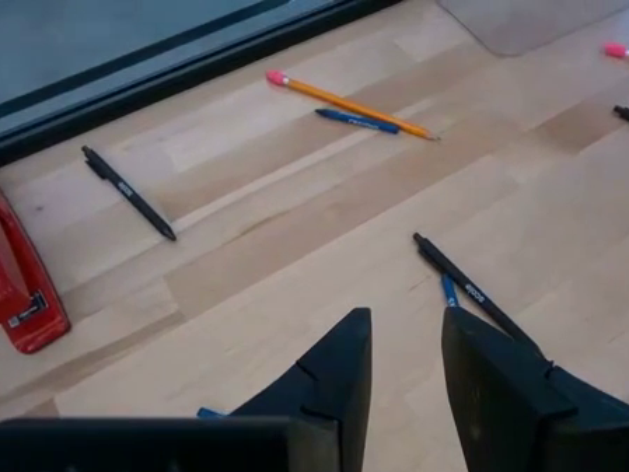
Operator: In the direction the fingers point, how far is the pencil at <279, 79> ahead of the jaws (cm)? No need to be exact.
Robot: 42 centimetres
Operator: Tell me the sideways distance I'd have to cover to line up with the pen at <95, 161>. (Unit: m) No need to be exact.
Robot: 0.26 metres left
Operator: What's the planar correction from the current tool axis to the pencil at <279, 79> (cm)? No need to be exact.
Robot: 10 centimetres left, then 7 centimetres up
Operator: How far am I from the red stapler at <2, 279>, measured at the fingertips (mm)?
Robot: 334 millimetres
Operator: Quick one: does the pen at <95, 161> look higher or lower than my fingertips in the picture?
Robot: higher
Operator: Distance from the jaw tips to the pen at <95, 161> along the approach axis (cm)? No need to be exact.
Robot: 33 centimetres
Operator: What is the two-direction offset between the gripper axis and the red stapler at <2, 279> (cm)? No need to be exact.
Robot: 26 centimetres left, then 7 centimetres down
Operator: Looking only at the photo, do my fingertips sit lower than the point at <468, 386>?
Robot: no
